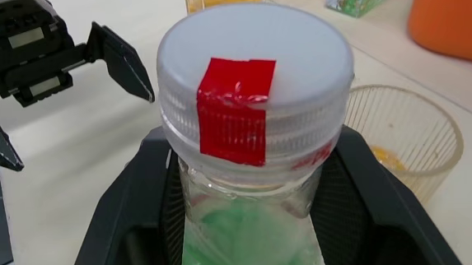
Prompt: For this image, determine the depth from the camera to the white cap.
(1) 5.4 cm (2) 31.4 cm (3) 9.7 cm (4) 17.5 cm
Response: (1)

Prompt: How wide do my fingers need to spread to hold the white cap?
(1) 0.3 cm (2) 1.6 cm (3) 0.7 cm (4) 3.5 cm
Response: (4)

